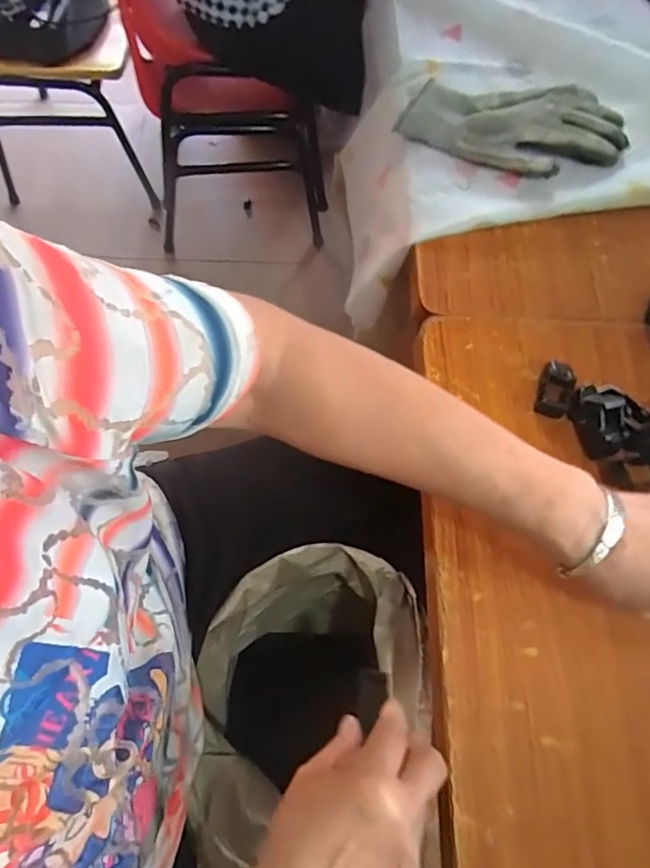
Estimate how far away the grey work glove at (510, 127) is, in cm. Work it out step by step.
Endpoints: (394, 124), (628, 138)
Actual span: about 23.5 cm
Span in the image = sqrt((628 - 394)^2 + (138 - 124)^2) = 234 px
Focal length: about 540 px
Depth = focal length * actual span / span in the image = 540 * 23.5 / 234 = 54.2 cm
